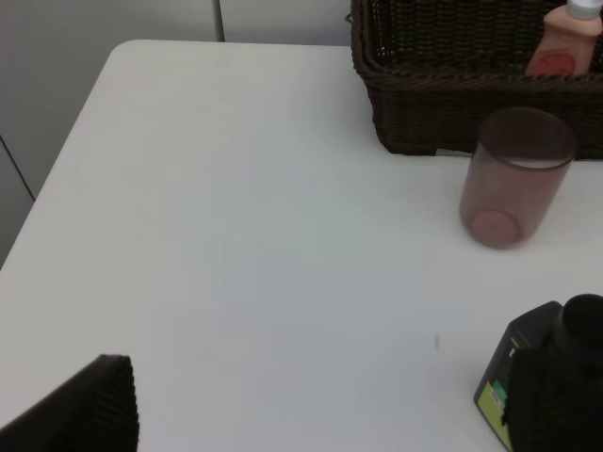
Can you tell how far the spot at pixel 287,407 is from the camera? 37.4 centimetres.
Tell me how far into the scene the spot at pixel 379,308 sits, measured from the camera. 42.3 centimetres.
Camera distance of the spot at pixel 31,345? 40.4 centimetres.
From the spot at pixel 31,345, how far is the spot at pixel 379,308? 24.8 centimetres.
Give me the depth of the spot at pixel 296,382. 38.5 centimetres.
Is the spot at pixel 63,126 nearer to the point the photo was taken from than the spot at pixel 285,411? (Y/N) N.
